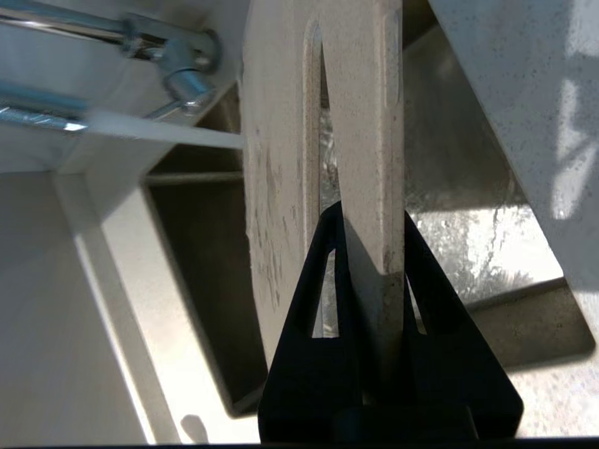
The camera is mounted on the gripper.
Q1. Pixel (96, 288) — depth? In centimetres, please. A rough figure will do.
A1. 74 centimetres

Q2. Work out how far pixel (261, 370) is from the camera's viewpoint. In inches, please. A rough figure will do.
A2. 27 inches

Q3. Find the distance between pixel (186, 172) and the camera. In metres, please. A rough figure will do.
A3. 0.69 metres

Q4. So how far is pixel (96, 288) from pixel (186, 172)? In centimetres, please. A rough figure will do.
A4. 27 centimetres

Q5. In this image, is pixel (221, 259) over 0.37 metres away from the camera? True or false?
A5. true

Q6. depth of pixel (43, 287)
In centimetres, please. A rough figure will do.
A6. 69 centimetres

